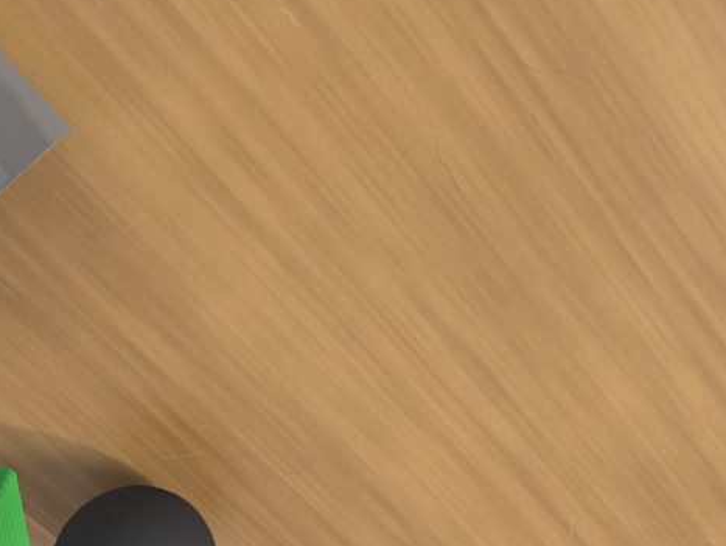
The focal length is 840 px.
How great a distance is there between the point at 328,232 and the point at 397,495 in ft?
0.244

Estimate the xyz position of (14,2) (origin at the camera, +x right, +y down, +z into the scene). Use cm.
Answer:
(-7.0, -5.4, 16.8)

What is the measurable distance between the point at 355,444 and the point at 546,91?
0.096 metres

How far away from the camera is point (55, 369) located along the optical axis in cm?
20.0

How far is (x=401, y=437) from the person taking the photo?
209 millimetres

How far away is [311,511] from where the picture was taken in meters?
0.217

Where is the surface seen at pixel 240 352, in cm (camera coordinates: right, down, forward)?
(-2.9, 1.9, 19.9)

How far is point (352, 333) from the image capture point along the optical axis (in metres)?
0.198

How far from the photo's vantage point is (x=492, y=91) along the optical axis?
0.580ft

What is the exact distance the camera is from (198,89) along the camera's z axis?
17.5cm

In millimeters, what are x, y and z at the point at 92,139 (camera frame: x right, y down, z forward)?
(-58, -29, 179)

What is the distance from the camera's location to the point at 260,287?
0.193m

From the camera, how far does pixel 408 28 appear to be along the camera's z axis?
0.563 feet

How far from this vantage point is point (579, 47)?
174mm

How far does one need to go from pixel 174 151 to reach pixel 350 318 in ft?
0.180
